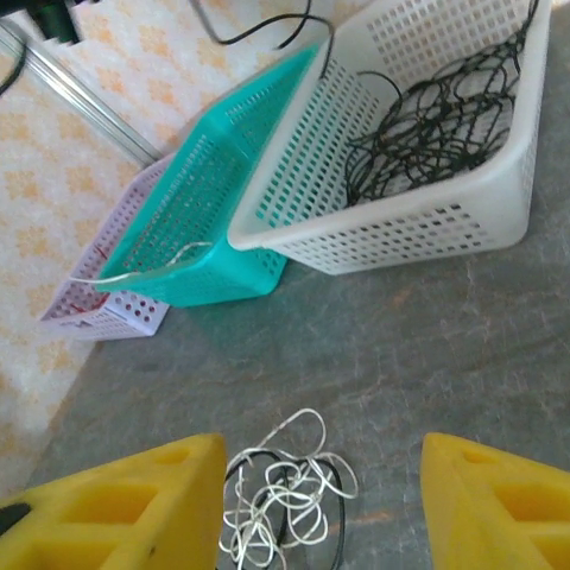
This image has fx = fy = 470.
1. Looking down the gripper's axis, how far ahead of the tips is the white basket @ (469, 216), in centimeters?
Roughly 21.1 centimeters.
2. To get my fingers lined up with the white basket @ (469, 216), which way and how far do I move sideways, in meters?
0.091 meters to the right, more or less.
